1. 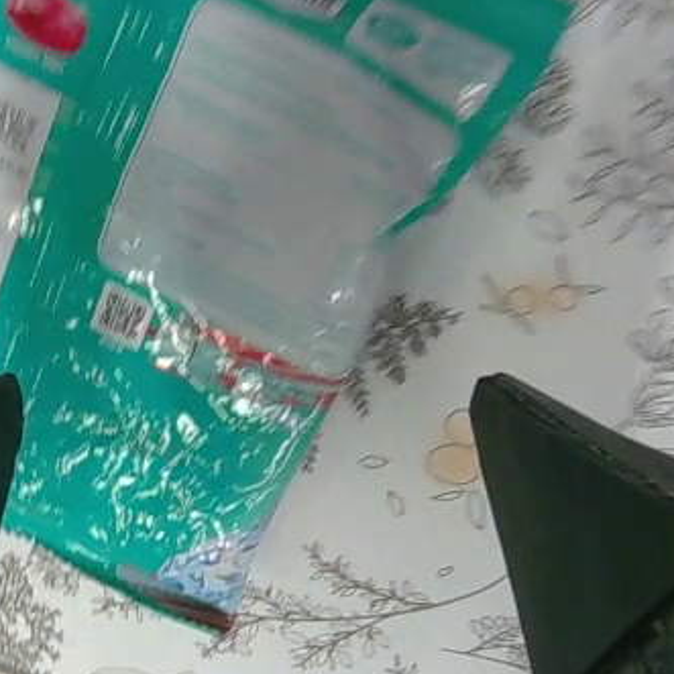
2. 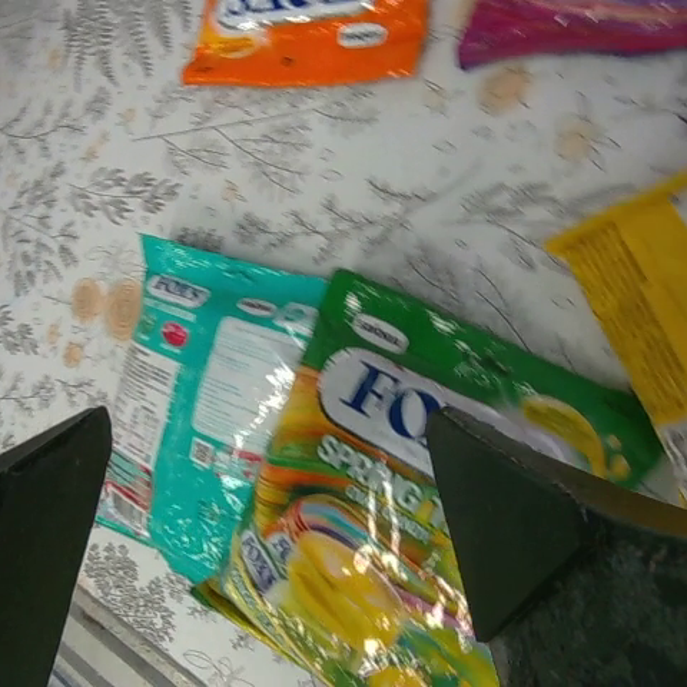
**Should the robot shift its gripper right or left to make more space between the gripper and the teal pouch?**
Right.

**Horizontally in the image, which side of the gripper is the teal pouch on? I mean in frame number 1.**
Left.

